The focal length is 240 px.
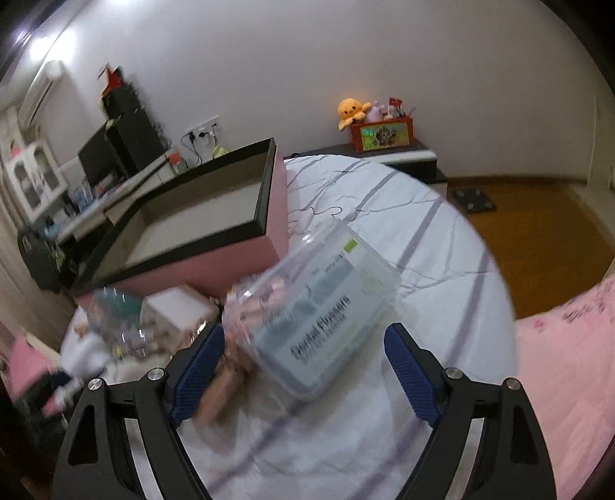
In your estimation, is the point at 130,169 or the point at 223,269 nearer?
the point at 223,269

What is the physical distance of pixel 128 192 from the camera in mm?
942

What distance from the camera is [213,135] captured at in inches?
48.21

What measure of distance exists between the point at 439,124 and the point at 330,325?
1.553 meters

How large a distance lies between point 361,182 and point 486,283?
0.580 feet

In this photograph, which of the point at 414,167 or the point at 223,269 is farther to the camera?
the point at 414,167

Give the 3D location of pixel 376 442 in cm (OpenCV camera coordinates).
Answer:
(3.6, 8.6, 8.7)

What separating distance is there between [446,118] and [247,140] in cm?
124.2

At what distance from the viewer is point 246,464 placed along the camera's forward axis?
93 mm

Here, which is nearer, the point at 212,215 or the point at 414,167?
the point at 212,215

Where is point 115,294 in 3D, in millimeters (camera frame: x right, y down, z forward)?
(-175, 28, 171)

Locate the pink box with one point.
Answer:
(276, 215)

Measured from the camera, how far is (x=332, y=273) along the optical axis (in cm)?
11.8

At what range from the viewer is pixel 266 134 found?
1.242 metres

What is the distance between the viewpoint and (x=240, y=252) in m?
0.166

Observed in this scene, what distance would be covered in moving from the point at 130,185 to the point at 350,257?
1.263m

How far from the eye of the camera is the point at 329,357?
0.344 feet

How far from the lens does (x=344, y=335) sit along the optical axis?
0.360 feet
